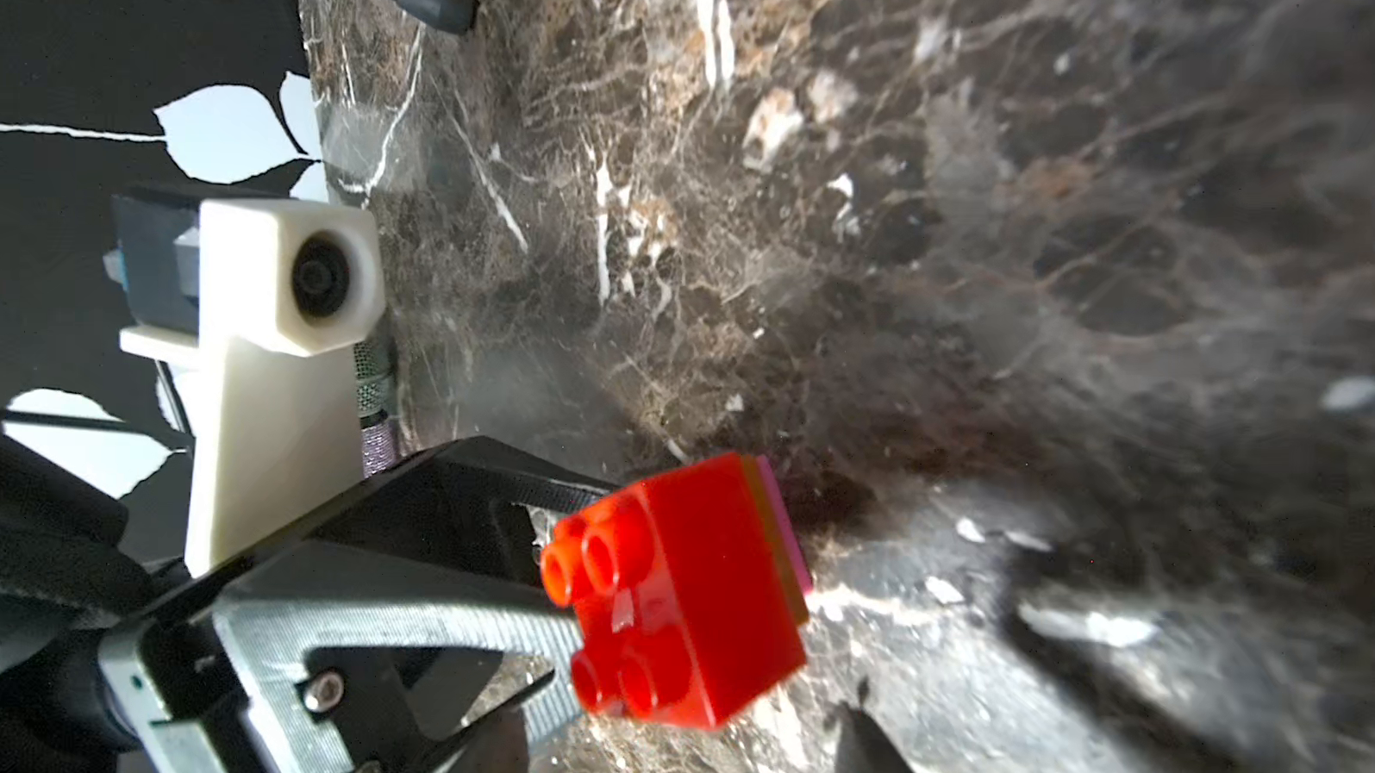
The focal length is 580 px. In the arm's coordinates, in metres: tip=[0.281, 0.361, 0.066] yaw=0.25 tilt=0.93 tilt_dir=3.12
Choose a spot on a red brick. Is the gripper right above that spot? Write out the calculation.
Red brick: at (688, 592)
Spot straight below the gripper: (864, 613)
Error right in the picture ≈ -0.003 m
Error up in the picture ≈ 0.020 m
Picture right, in the arm's axes = (cos(yaw), sin(yaw)) = (cos(0.25), sin(0.25)) = (0.969, 0.247)
Picture up, in the arm's axes = (-sin(yaw), cos(yaw)) = (-0.247, 0.969)
Move = error right × picture right + error up × picture up = -0.003 × (0.969, 0.247) + 0.020 × (-0.247, 0.969) = (-0.008, 0.019) m
Target = tip + move = (0.281, 0.361) + (-0.008, 0.019) = (0.273, 0.380) m
Length of the move = √((-0.008)² + 0.019²) = 0.021 m
Lined up (within 0.02 m)? 0.021 ≥ 0.02, so no
